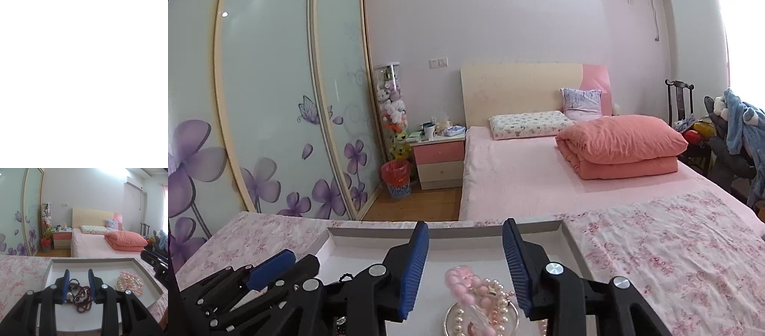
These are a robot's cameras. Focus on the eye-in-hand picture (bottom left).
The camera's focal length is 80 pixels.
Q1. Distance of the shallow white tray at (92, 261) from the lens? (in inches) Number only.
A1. 10.4

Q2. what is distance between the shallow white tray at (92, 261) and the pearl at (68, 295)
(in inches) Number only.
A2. 5.5

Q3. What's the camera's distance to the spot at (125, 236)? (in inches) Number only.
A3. 42.6

